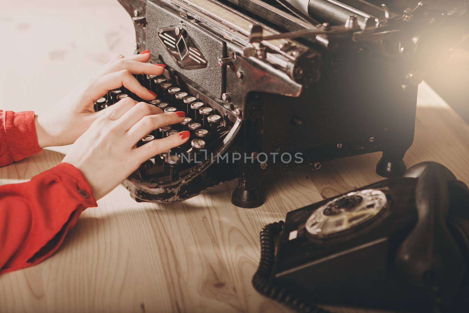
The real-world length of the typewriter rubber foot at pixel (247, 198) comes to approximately 0.045 m.
